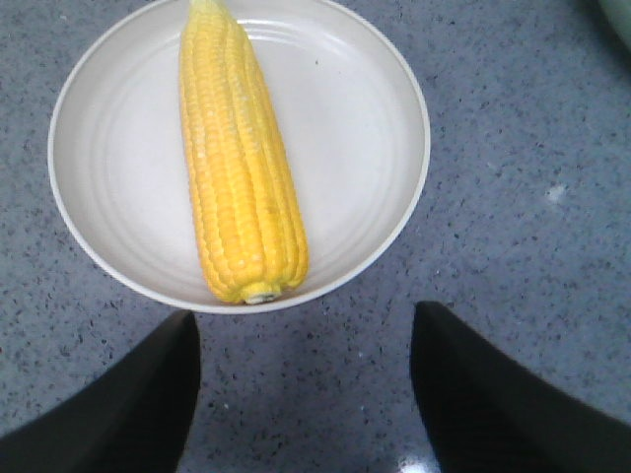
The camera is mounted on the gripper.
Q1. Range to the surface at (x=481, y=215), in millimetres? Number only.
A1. 265

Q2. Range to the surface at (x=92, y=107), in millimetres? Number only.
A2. 268

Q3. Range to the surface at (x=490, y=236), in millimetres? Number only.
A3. 260

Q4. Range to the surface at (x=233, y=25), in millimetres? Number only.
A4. 260

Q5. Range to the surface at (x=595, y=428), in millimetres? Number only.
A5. 67

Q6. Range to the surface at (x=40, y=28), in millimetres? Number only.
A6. 309

